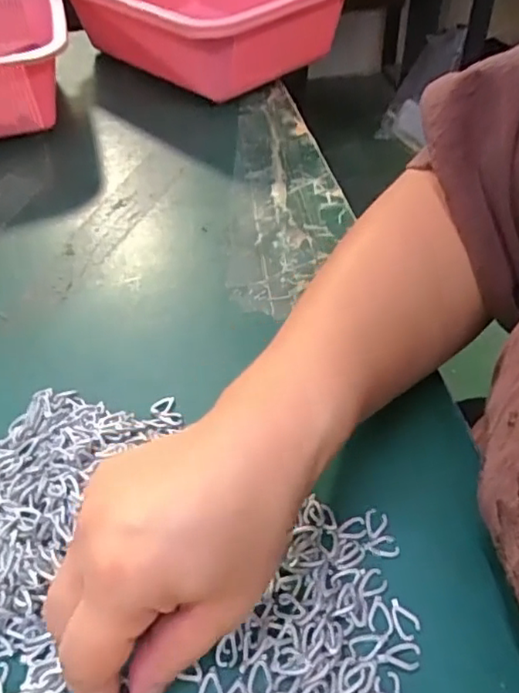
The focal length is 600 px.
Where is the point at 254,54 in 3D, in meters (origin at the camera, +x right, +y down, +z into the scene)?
(-0.006, -0.282, 0.584)

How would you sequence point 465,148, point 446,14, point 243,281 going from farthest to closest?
point 446,14 → point 243,281 → point 465,148

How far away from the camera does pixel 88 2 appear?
0.60 m

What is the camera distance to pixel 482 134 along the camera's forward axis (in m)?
0.28

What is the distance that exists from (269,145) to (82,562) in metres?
0.44

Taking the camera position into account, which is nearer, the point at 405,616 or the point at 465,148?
the point at 405,616

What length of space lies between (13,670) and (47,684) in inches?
0.83

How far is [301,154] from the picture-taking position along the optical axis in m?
0.53

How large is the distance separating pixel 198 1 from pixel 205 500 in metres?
0.81

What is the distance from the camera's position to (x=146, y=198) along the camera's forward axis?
49.4 centimetres

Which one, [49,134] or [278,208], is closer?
[278,208]

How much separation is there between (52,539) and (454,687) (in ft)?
0.60

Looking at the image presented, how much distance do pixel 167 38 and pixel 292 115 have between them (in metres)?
0.14

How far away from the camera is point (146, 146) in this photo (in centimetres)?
55.9

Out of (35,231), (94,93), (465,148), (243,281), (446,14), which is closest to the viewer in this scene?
(465,148)

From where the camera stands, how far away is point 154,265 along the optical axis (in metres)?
0.43

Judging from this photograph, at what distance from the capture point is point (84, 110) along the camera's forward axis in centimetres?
61.5

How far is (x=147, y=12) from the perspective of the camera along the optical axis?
1.778ft

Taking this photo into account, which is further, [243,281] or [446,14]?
[446,14]

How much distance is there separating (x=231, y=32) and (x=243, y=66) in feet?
0.17

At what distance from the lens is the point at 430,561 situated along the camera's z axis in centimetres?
26.6

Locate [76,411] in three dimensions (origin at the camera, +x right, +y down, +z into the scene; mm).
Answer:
(-100, 35, 325)

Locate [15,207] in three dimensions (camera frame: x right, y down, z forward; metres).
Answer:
(-0.201, -0.114, 0.488)
